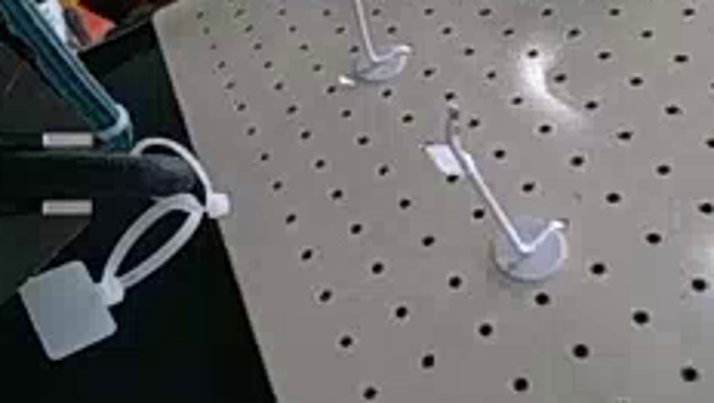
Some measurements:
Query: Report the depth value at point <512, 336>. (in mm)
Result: 294
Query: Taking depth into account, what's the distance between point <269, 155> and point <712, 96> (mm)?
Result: 251
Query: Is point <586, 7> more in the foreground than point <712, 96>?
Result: no
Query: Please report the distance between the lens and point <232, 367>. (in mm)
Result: 390
